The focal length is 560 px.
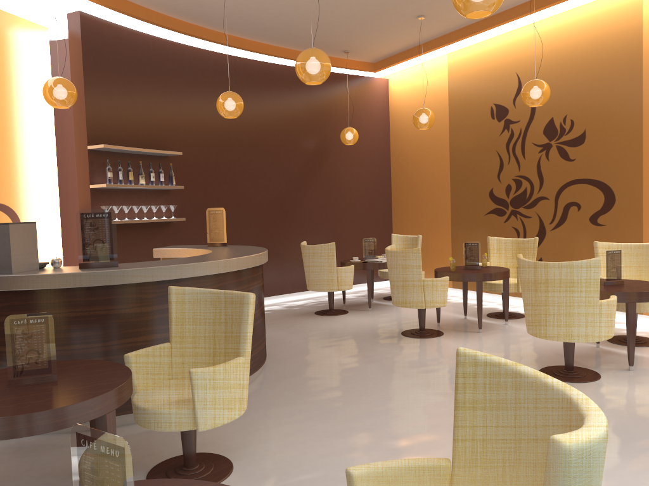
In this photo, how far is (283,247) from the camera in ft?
29.9

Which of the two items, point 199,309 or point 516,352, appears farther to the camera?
point 516,352

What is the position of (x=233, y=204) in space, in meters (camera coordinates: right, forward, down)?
(-1.36, 8.43, -0.58)

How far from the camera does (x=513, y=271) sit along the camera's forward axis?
7477 mm

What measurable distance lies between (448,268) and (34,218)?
16.4 feet

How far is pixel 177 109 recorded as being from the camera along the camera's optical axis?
25.1ft

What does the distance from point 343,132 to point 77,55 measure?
13.5 feet

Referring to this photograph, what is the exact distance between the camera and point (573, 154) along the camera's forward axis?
7.19 m

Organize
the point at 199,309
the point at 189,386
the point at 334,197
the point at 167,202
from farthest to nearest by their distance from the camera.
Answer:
1. the point at 334,197
2. the point at 167,202
3. the point at 199,309
4. the point at 189,386

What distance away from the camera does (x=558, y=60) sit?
7.29 metres

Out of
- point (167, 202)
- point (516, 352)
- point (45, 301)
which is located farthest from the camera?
point (167, 202)

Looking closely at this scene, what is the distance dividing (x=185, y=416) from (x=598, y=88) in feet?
20.7

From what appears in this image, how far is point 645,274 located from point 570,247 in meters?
1.43

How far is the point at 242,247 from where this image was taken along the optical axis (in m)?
5.77

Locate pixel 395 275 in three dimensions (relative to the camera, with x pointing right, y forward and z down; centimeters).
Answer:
(78, 619, 36)

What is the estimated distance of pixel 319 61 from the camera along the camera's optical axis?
4494mm

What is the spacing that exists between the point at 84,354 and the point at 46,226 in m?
3.65

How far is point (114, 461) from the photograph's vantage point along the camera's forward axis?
114cm

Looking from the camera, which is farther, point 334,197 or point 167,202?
point 334,197

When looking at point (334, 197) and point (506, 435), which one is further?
point (334, 197)

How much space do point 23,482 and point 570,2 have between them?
289 inches

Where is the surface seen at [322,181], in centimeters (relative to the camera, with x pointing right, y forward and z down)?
(-3, 955, -105)

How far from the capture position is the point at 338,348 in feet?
19.3
